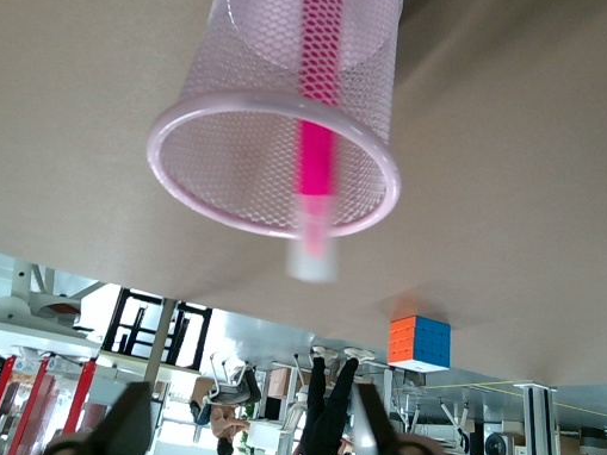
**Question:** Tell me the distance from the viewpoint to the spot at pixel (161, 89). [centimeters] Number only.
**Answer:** 27.0

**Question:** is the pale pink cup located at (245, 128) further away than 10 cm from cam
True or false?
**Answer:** True.

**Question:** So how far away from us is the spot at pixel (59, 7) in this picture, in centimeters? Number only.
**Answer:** 22.2

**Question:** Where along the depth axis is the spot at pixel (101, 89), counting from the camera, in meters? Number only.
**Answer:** 0.275

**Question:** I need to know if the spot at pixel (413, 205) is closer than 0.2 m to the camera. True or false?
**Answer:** False.

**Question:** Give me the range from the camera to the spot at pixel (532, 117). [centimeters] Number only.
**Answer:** 25.2

